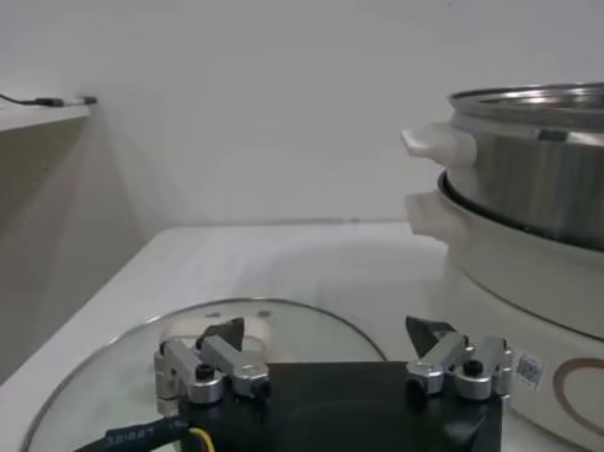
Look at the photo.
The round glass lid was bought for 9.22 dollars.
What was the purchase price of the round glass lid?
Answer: The round glass lid cost 9.22 dollars.
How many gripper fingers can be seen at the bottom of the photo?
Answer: Two
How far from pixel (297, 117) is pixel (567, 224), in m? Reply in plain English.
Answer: Approximately 0.489 m.
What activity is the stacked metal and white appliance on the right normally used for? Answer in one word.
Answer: Cooking
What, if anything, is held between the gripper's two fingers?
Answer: Nothing
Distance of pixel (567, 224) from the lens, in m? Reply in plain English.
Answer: That's 0.225 m.
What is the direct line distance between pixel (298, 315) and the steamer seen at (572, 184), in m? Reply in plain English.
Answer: 0.293 m or so.
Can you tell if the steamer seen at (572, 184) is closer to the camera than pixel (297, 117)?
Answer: Yes
